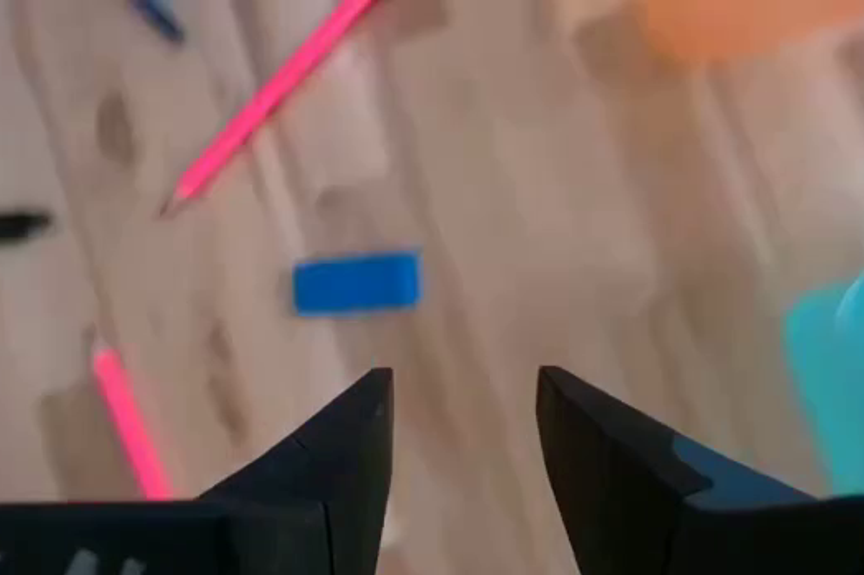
* **lateral correction for the blue eraser at <356, 282>:** Left.
* **depth at the blue eraser at <356, 282>:** 8.5 inches.
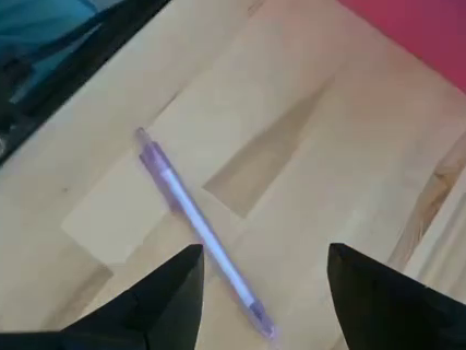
* **lateral correction for the thin purple pen at <203, 235>:** Left.
* **depth at the thin purple pen at <203, 235>:** 8.1 inches.
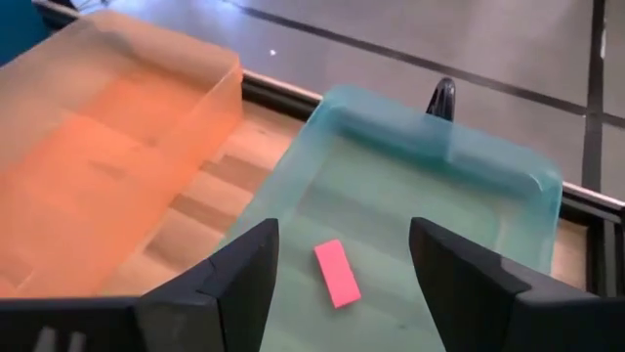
* **lateral correction for the light mint-green bin at <508, 176>:** Right.
* **depth at the light mint-green bin at <508, 176>:** 10.2 inches.
